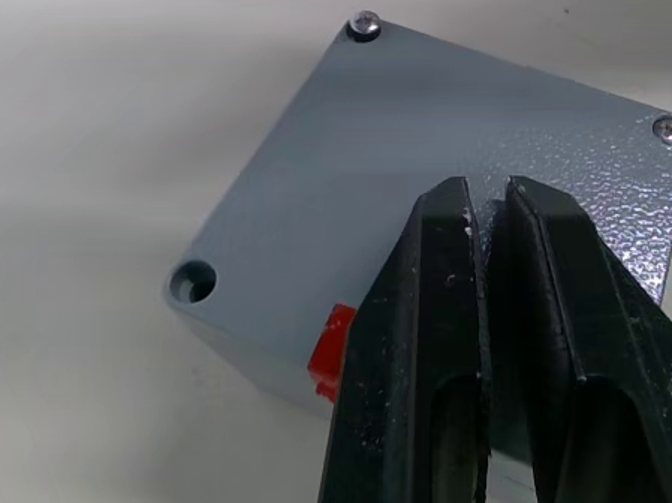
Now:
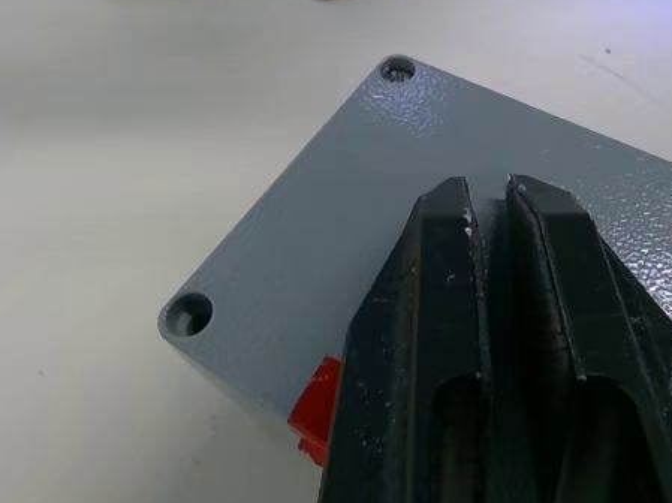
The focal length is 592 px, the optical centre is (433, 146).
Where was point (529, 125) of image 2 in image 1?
[499, 73]
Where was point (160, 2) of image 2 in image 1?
out of view
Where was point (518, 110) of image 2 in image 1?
[489, 59]
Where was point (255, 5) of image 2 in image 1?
out of view
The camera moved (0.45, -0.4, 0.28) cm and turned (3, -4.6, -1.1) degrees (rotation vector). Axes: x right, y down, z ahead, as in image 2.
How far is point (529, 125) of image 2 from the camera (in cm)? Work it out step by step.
In image 1: (499, 73)
Lens distortion: small
Without the rotation = (499, 73) rotated by (-3, 4.6, 1.1) degrees = (548, 105)
Disparity in y = 105 − 125 = -20 px
Pixels from centre = 105 − 146 = -41 px
Depth = (focal length × move down − pixels from centre × move ahead) ÷ disparity = (592 × (-0.4) − (-41) × 0.28) ÷ (-20) = (-236.8 − (-11.48)) ÷ (-20) = -225.32 ÷ (-20) = 11.3 cm
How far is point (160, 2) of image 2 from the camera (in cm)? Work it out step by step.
In image 1: out of view, so can't triangulate
Depth by eye ≈ 23.6 cm
